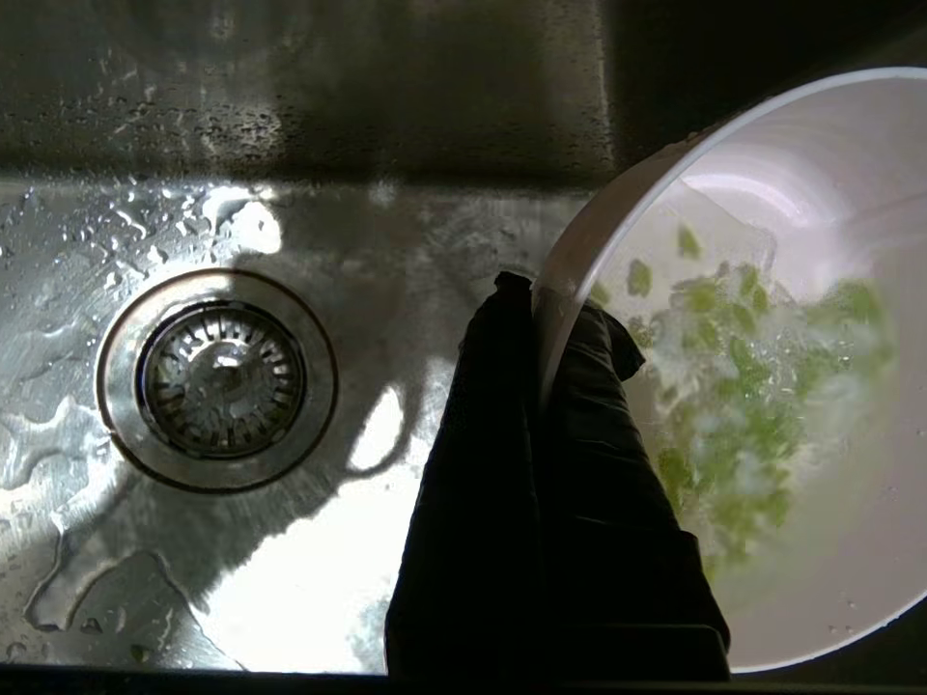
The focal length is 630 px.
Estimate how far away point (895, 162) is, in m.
0.15
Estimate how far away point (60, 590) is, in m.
0.31
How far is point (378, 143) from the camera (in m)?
0.29
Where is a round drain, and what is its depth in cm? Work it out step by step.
Location: (216, 363)
Endpoints: (117, 440), (315, 323)
Apparent size = √((315 - 117)² + (440 - 323)²) = 230 px
Actual size ≈ 11.4 cm
Distance from the camera = focal length · actual size / apparent size = 630 · 11.4 / 230 = 31.2 cm
